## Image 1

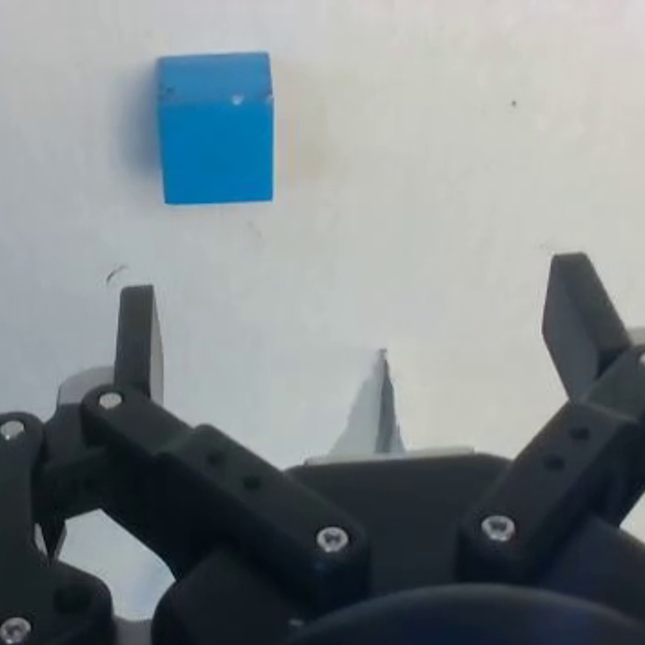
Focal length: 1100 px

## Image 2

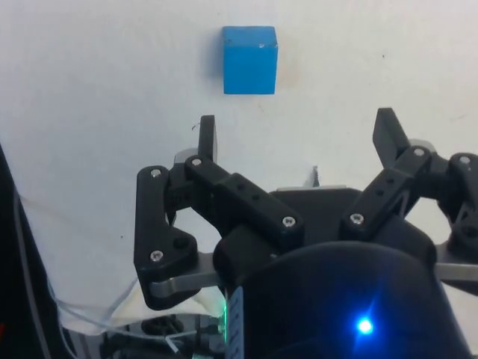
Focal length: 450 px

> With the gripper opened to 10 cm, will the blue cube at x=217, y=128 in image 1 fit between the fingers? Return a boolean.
True
